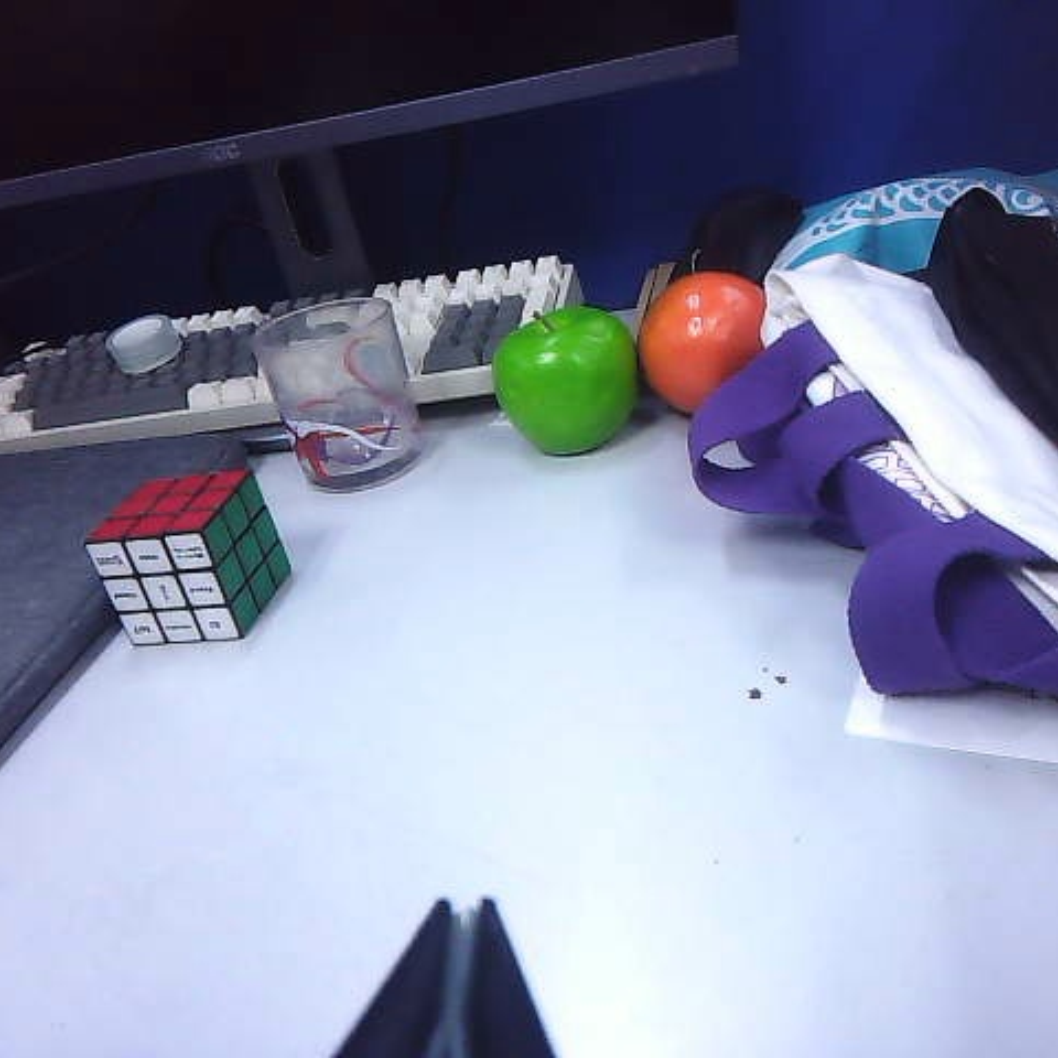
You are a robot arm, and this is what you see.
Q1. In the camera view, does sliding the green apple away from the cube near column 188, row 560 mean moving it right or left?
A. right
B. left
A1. A.

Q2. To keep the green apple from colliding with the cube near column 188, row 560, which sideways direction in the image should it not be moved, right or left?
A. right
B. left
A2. B.

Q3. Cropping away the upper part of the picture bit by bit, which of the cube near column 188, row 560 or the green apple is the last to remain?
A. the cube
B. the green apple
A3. A.

